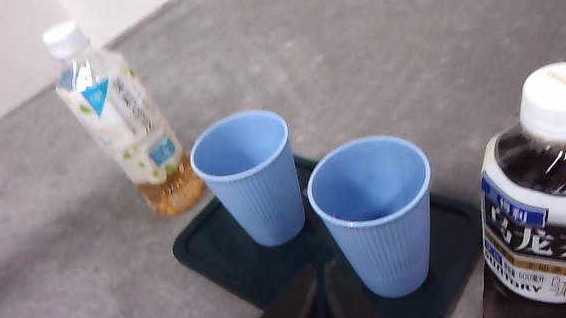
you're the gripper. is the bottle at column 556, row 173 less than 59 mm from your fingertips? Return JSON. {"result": false}
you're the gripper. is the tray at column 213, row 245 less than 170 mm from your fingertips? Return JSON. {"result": false}
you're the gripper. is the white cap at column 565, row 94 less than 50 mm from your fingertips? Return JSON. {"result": false}
